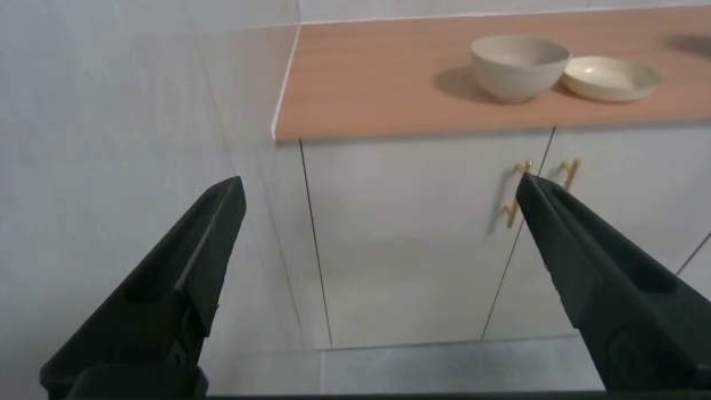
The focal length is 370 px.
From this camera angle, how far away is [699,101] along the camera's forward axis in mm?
574

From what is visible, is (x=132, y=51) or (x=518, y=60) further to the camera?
(x=518, y=60)

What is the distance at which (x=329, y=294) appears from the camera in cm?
81.4

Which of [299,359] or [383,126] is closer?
[383,126]

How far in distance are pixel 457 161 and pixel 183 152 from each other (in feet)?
1.445

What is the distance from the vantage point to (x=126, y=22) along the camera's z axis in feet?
0.598

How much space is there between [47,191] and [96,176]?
24 millimetres

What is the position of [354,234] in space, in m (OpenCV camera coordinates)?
(-0.002, 0.063, 0.683)

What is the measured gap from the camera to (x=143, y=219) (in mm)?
193

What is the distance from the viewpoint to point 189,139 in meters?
0.245

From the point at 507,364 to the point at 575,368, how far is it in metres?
0.187

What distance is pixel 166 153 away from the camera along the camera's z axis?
21.6 cm

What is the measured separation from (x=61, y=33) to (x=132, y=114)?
1.89 inches

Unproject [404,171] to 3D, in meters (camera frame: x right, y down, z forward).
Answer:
(0.078, -0.046, 0.588)

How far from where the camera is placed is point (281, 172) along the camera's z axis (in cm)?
54.4

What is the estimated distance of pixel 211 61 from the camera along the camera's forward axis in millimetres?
284

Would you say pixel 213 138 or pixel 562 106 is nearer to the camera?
pixel 213 138

